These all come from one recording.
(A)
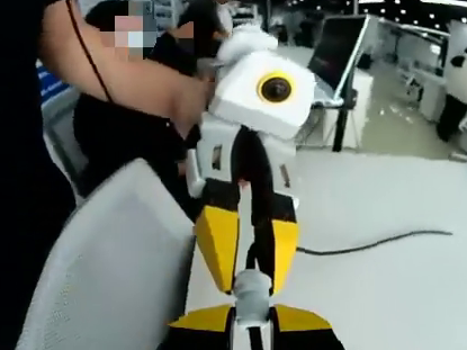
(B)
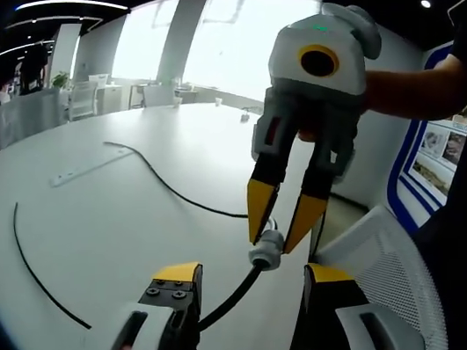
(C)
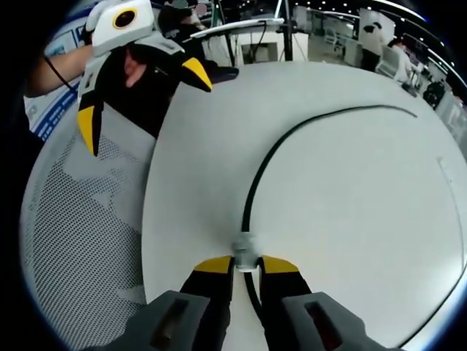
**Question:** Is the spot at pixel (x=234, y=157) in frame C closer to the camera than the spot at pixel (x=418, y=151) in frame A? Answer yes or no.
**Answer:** Yes.

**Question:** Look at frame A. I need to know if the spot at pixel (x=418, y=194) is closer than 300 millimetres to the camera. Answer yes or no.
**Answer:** No.

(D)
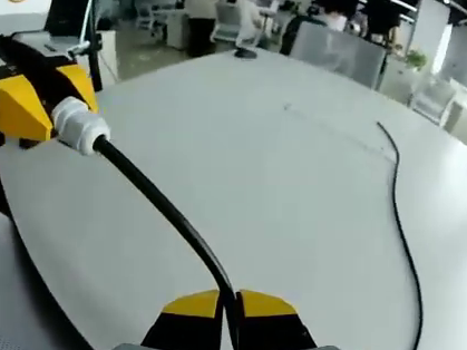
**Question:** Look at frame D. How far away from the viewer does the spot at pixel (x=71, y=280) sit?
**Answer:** About 198 millimetres.

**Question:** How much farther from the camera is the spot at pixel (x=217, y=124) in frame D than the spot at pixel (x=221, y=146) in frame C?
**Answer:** 269 millimetres.

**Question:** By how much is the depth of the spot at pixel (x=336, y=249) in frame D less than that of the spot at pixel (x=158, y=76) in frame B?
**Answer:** 2834 millimetres.

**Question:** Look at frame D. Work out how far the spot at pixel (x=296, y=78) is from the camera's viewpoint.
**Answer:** About 775 millimetres.

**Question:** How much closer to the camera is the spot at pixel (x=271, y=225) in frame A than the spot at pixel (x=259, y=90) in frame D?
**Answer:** 477 millimetres.

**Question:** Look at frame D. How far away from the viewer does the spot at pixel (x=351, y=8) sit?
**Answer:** About 2201 millimetres.

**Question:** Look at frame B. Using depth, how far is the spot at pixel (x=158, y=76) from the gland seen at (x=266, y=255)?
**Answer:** About 3916 millimetres.

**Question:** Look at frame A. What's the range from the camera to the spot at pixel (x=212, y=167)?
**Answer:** About 158 millimetres.

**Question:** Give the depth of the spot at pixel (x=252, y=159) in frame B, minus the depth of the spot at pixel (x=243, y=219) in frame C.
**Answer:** 581 millimetres.

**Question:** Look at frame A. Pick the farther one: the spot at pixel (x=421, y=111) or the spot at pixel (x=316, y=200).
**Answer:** The spot at pixel (x=421, y=111).

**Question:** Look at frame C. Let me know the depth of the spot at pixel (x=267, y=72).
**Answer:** About 317 millimetres.

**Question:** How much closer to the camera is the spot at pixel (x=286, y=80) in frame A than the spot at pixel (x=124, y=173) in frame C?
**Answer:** 41 millimetres.

